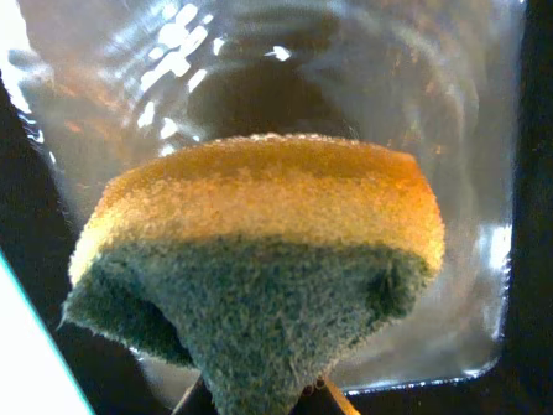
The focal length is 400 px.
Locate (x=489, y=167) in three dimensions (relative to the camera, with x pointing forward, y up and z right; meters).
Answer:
(0.158, 0.015, 0.082)

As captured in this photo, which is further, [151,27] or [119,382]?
[119,382]

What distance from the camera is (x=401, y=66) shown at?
0.463 feet

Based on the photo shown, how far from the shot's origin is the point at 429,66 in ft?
0.463

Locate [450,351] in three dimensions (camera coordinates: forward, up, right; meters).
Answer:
(0.200, -0.070, 0.085)

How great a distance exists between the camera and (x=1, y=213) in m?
0.129

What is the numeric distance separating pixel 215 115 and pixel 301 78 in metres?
0.034

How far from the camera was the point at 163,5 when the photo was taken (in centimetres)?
12.9

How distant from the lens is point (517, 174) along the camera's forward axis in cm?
15.6

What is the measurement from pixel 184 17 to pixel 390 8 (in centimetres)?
6.8

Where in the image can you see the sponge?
[256,259]

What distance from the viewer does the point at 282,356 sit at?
2.51 inches

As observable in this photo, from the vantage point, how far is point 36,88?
0.138 m

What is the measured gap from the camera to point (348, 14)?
0.436 feet

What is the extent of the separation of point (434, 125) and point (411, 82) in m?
0.019

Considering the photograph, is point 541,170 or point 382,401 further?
point 382,401

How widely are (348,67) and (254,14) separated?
37 mm

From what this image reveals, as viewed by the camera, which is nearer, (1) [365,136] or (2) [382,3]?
(2) [382,3]
